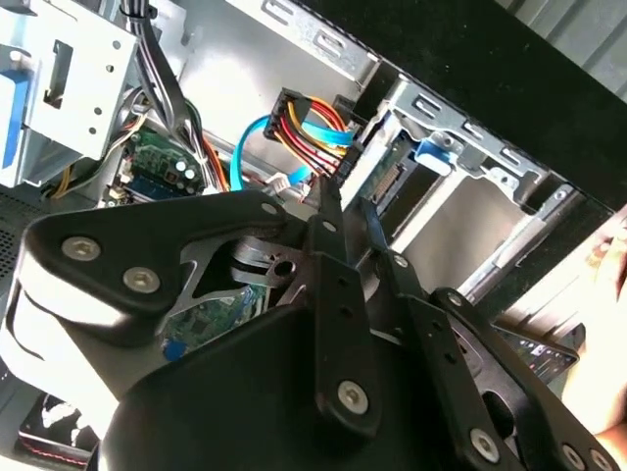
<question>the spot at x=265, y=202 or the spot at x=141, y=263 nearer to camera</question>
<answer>spot at x=141, y=263</answer>
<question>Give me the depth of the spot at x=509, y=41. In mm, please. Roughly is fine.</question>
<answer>141</answer>
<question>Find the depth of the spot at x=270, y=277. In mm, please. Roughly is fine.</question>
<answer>111</answer>
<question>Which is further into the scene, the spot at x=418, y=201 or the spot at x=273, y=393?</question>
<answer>spot at x=418, y=201</answer>
